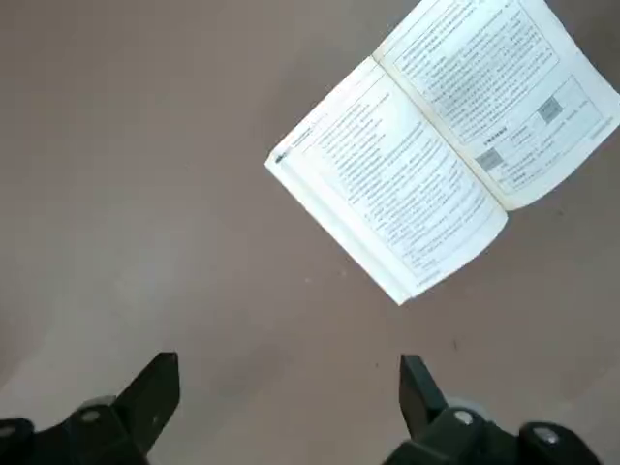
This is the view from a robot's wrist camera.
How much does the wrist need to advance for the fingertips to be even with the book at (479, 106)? approximately 26.1 cm
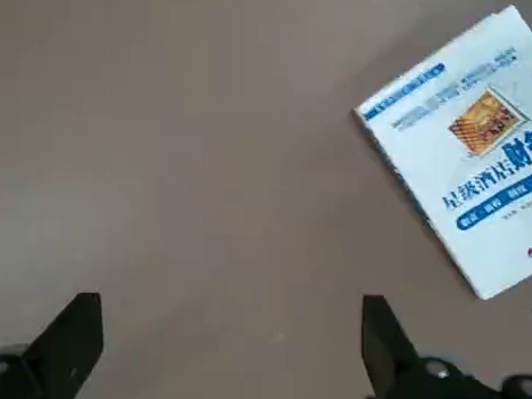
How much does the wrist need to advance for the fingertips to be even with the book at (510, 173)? approximately 27.9 cm
